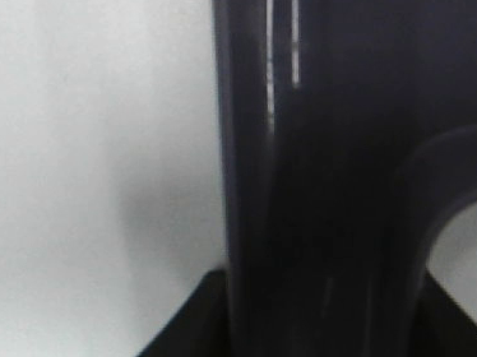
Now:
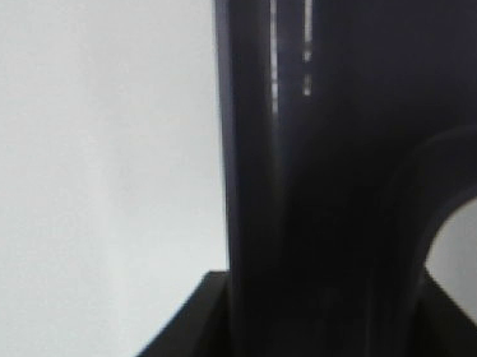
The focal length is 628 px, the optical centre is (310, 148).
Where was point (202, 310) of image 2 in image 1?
on the gripper
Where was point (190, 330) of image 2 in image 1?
on the gripper
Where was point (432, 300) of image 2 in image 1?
on the gripper
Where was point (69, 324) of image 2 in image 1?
out of view
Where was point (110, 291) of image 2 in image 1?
out of view
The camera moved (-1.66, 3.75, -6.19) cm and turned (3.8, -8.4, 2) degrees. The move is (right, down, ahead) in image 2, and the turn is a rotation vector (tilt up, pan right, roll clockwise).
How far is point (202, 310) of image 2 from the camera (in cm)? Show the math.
In image 1: it moves with the camera, so can't triangulate
Depth ~ 9.9 cm
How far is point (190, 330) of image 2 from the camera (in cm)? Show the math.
In image 1: it moves with the camera, so can't triangulate
Depth ~ 9.3 cm
